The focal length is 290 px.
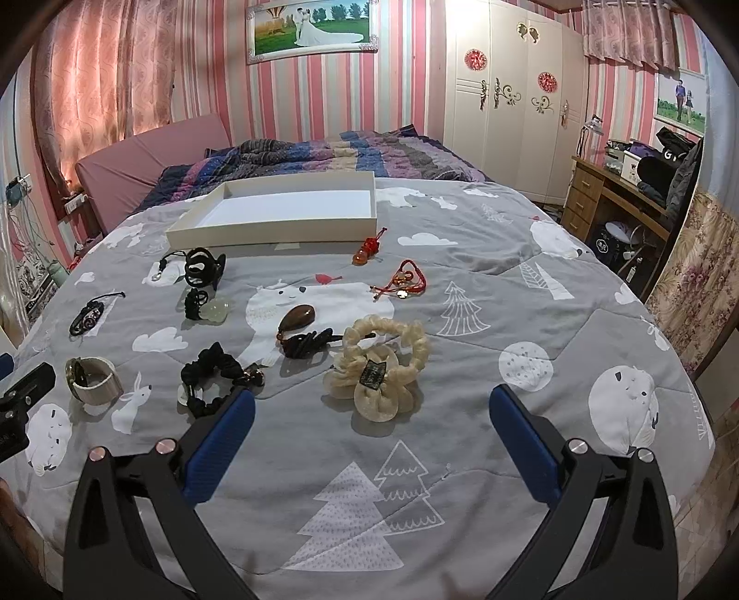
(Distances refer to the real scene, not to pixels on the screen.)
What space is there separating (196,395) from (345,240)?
265 millimetres

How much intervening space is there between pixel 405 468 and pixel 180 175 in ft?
6.64

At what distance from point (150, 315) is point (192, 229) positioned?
0.15 m

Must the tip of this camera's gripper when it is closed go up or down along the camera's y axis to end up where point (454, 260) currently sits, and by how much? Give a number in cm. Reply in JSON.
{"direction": "up", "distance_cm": 9.1}

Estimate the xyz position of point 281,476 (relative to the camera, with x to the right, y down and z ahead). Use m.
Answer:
(-0.058, 0.112, 0.153)

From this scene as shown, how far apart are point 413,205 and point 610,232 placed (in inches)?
81.57

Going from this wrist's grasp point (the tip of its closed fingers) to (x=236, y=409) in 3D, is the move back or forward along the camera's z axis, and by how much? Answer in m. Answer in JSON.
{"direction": "back", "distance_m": 0.036}

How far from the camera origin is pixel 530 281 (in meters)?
0.32

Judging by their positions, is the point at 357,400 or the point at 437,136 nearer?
the point at 357,400

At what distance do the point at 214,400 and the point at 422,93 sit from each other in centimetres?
319.6

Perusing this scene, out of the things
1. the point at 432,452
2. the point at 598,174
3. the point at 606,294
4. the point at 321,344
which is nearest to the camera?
the point at 432,452

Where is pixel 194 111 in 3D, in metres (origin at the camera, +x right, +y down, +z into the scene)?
(-1.743, -1.903, 1.927)

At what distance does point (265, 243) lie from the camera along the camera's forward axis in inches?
14.76

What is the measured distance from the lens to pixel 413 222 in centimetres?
42.6

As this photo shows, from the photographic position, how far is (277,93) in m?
2.26

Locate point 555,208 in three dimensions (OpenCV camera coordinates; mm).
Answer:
(2037, -1038, 2525)

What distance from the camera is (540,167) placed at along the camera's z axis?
7.457 feet

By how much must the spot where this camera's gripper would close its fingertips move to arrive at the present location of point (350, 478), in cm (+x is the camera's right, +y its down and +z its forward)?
(-1.4, 7.4, 2.6)

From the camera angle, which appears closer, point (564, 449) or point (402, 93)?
point (564, 449)

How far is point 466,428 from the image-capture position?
0.596ft

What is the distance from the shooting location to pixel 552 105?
1.83m

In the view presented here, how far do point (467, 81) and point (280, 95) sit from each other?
1.86 meters

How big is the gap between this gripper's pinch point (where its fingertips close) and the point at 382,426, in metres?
0.07

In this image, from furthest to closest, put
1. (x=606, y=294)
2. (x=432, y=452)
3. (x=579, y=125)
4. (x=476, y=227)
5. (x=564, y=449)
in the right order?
(x=579, y=125) → (x=476, y=227) → (x=606, y=294) → (x=432, y=452) → (x=564, y=449)

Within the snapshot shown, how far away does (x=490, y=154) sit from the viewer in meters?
2.24

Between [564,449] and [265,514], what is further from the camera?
[265,514]

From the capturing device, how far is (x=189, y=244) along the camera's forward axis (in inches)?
14.47
